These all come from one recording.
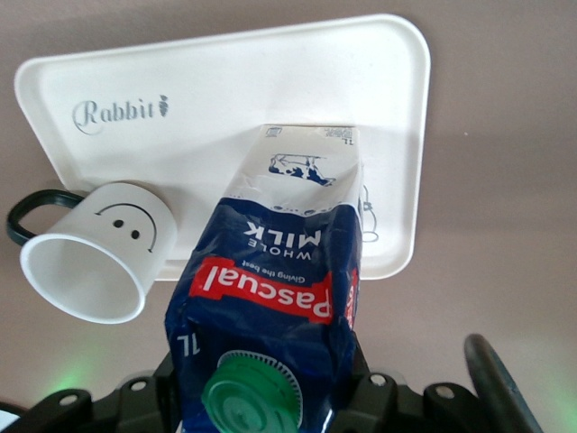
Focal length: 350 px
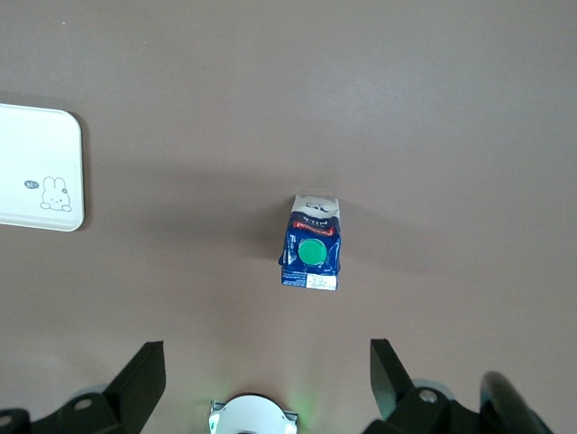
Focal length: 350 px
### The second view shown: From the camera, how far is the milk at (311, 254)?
approx. 0.429 m

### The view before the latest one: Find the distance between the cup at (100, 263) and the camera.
approx. 0.298 m

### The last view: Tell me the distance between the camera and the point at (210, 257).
approx. 0.661 m

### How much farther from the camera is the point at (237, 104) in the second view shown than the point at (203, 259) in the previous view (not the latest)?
0.454 m

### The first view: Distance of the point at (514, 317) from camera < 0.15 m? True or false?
false

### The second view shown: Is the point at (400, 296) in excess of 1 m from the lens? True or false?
false

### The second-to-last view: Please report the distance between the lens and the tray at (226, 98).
approx. 0.263 m

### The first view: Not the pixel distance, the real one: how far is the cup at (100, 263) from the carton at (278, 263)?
approx. 0.227 m

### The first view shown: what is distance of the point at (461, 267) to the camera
approx. 0.330 m

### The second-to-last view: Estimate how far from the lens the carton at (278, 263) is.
approx. 0.138 m

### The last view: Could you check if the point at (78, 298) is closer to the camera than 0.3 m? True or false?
false

